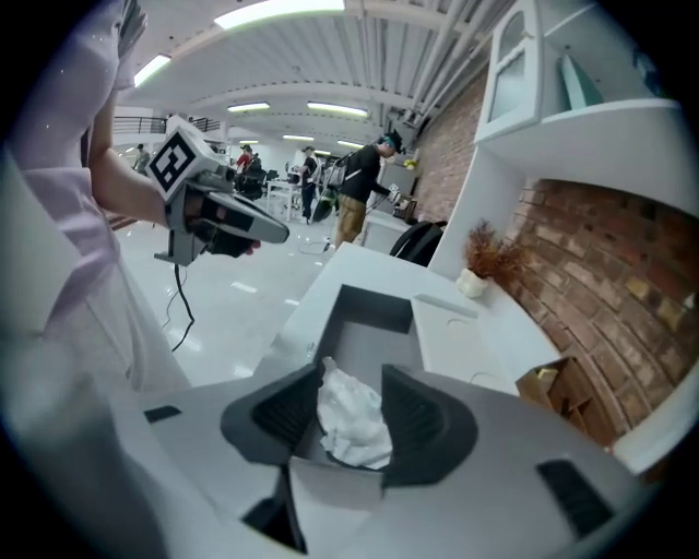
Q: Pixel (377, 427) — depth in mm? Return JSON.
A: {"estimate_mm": 123}
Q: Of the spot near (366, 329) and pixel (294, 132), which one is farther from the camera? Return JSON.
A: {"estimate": "pixel (294, 132)"}
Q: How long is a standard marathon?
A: A standard marathon is about 42.2 kilometres long.
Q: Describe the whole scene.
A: A gripper is in the foreground by a white desk with an open drawer, and someone in pale clothing stands to the left with a device on their hand. Behind them is a large, bright room with a brick wall, ceiling lights and several other people.
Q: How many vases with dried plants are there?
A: Just one.
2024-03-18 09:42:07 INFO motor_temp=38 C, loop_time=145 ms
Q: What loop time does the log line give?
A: The log line gives a loop time of 145 ms.
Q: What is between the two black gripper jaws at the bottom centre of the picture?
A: It is a crumpled piece of white material that looks like tissue.
